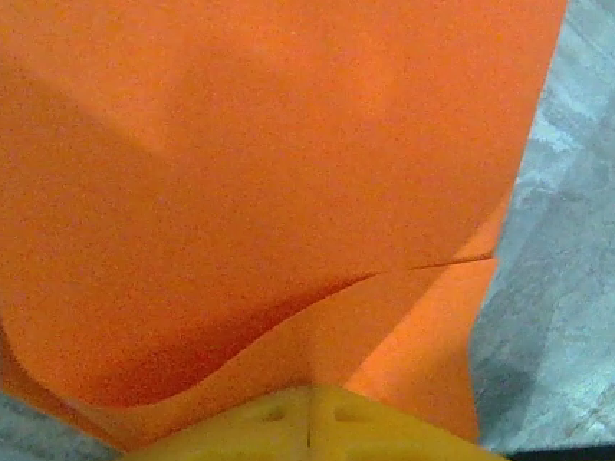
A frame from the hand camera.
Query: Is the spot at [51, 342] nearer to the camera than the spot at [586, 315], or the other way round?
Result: Should be the spot at [51, 342].
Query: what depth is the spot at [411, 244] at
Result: The spot at [411, 244] sits about 100 mm away.
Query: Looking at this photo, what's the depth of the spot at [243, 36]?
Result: Maybe 65 mm.
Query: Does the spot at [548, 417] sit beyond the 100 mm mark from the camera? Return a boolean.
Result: True
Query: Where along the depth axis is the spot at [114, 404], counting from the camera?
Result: Somewhere near 68 mm.
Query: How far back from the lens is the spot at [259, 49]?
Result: I'd say 67 mm.
